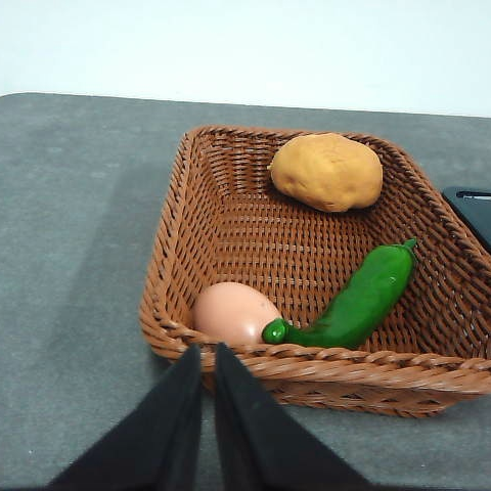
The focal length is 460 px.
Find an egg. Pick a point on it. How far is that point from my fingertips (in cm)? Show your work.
Where the fingertips would meet: pixel (211, 357), depth ≈ 12.3 cm
Egg: pixel (233, 312), depth ≈ 24.0 cm
Ahead = object depth − fingertip depth = 24.0 − 12.3 = 11.7 cm
Right of the fingertips ≈ 1.2 cm
Down from the fingertips ≈ 0.5 cm
Total distance = √(ahead² + right² + down²) = √(11.7² + 1.2² + 0.5²) = 11.8 cm
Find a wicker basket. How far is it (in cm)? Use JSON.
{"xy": [451, 345], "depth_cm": 26.1}
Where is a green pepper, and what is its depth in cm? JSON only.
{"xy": [374, 288], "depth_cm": 27.6}
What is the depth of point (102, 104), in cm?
66.3
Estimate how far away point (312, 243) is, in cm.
36.7
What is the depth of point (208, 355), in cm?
19.6
